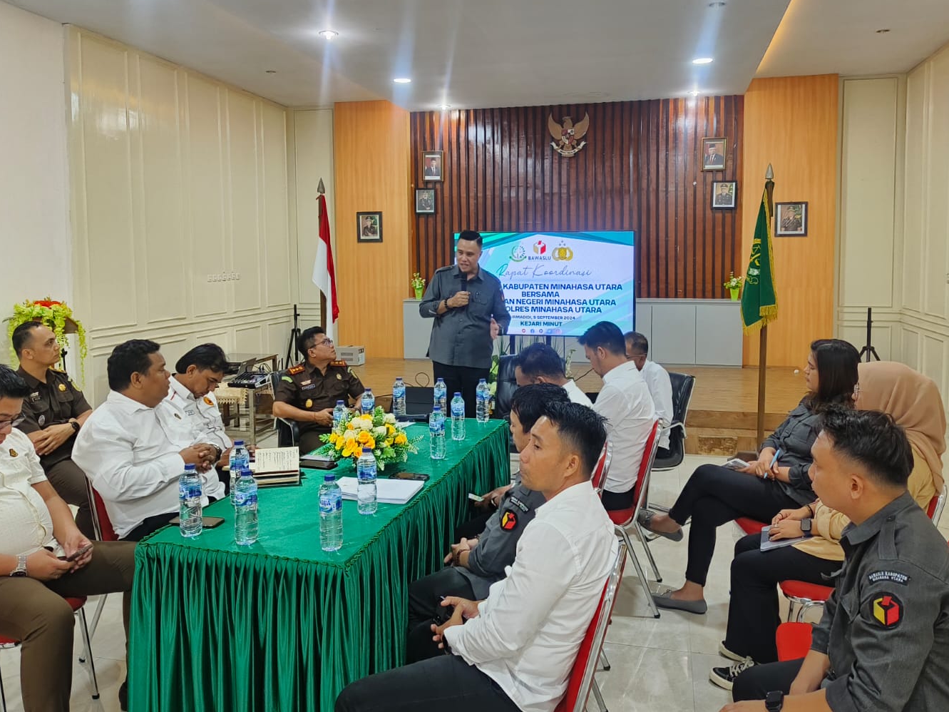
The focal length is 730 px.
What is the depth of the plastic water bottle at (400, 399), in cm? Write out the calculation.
Edges: (399, 377), (399, 420)
Physical size ≈ 27.5 cm
Apparent size = 420 - 377 = 43 px
Depth = focal length × physical size / apparent size = 730 × 27.5 / 43 = 466.9 cm
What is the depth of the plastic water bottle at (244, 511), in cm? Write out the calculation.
Edges: (244, 468), (247, 545)
Physical size ≈ 23.4 cm
Apparent size = √((247 - 244)² + (545 - 468)²) = 77 px
Depth = focal length × physical size / apparent size = 730 × 23.4 / 77 = 221.8 cm
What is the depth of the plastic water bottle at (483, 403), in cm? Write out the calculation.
Edges: (482, 378), (482, 423)
Physical size ≈ 24.9 cm
Apparent size = 423 - 378 = 45 px
Depth = focal length × physical size / apparent size = 730 × 24.9 / 45 = 403.9 cm
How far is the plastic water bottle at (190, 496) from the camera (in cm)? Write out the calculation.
Edges: (191, 463), (190, 537)
Physical size ≈ 22.8 cm
Apparent size = √((191 - 190)² + (537 - 463)²) = 74 px
Depth = focal length × physical size / apparent size = 730 × 22.8 / 74 = 224.9 cm
